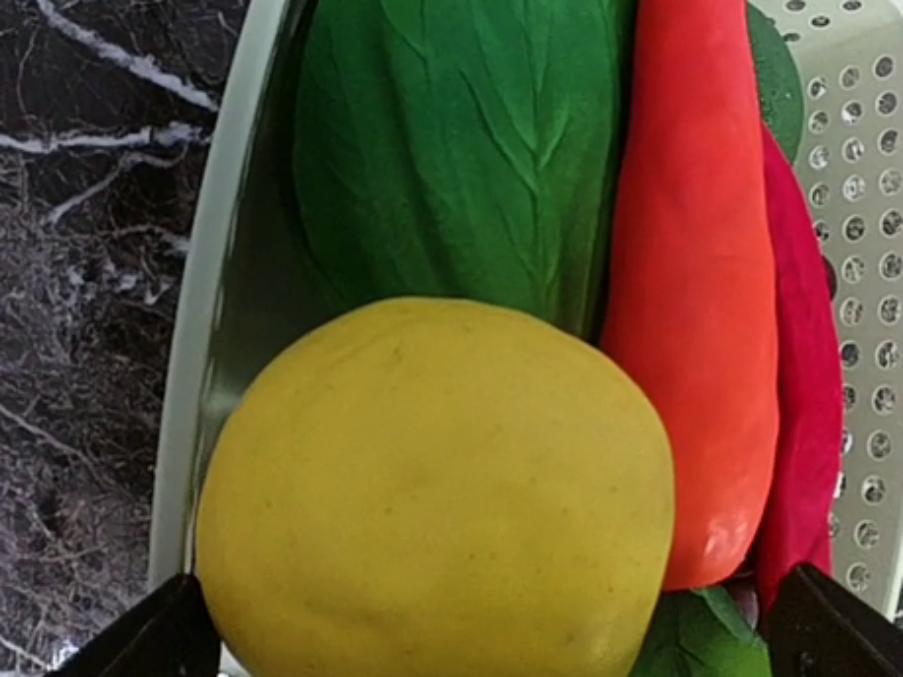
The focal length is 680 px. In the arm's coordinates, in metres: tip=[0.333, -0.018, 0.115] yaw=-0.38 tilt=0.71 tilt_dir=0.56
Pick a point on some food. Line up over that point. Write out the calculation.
Food: pixel (437, 506)
Going straight down, the gripper lands at: (495, 616)
Offset right in the image ≈ -0.014 m
Offset up in the image ≈ 0.021 m
Image right, in the arm's axes = (cos(yaw), sin(yaw)) = (cos(-0.38), sin(-0.38)) = (0.929, -0.371)
Image up, in the arm's axes = (-sin(yaw), cos(yaw)) = (0.371, 0.929)
Move = offset right * image right + offset up * image up = -0.014 * (0.929, -0.371) + 0.021 * (0.371, 0.929) = (-0.005, 0.025) m
New position = tip + move = (0.333, -0.018) + (-0.005, 0.025) = (0.328, 0.007) m
Distance to move = sqrt((-0.005)^2 + 0.025^2) = 0.025 m
Lined up before the move (within 0.02 m)? 0.025 >= 0.02, so no
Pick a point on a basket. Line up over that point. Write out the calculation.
Basket: pixel (842, 18)
Going straight down, the gripper lands at: (495, 616)
Offset right in the image ≈ 0.163 m
Offset up in the image ≈ 0.155 m
Image right, in the arm's axes = (cos(yaw), sin(yaw)) = (cos(-0.38), sin(-0.38)) = (0.929, -0.371)
Image up, in the arm's axes = (-sin(yaw), cos(yaw)) = (0.371, 0.929)
Move = offset right * image right + offset up * image up = 0.163 * (0.929, -0.371) + 0.155 * (0.371, 0.929) = (0.209, 0.084) m
New position = tip + move = (0.333, -0.018) + (0.209, 0.084) = (0.542, 0.066) m
Distance to move = sqrt(0.209^2 + 0.084^2) = 0.225 m
Lined up before the move (within 0.02 m)? 0.225 >= 0.02, so no
